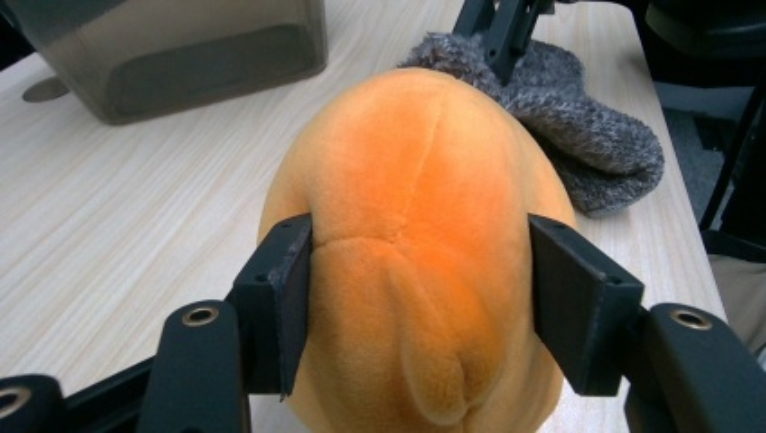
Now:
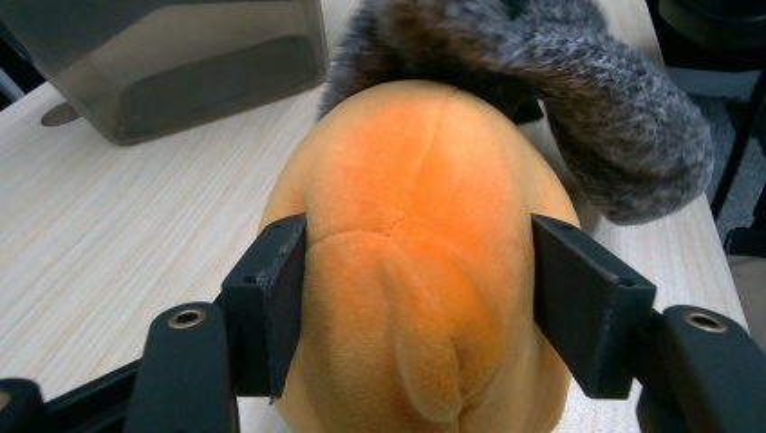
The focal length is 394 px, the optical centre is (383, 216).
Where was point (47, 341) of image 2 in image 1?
[37, 317]
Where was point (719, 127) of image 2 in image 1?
[688, 139]
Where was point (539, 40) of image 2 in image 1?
moved
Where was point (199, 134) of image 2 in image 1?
[194, 116]
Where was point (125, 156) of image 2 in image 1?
[116, 135]
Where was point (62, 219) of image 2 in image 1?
[49, 195]
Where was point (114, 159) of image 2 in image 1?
[104, 138]
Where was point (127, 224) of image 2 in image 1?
[120, 203]
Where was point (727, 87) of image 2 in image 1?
[696, 102]
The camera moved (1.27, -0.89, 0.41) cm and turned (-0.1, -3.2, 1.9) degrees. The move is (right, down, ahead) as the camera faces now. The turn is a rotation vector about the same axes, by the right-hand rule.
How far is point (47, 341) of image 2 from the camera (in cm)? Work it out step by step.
Match in image 1: (37, 317)
Lens distortion: small
Corrected for the turn = (37, 317) rotated by (0.1, 3.2, -1.9) degrees = (78, 322)
Shift in x = 78 − 47 = 31 px
Pixels from centre = 78 − 383 = -305 px
Depth = (focal length × move right − pixels from centre × move ahead) ÷ shift = (394 × 1.27 − (-305) × 0.41) ÷ 31 = (500.38 − (-125.05)) ÷ 31 = 625.43 ÷ 31 = 20.2 cm
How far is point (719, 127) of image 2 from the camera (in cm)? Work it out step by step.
Match in image 1: (688, 139)
Lens distortion: small
Corrected for the turn = (688, 139) rotated by (0.1, 3.2, -1.9) degrees = (722, 124)
Shift in x = 722 − 719 = 3 px, too small to triangulate
Depth ≈ 113.1 cm
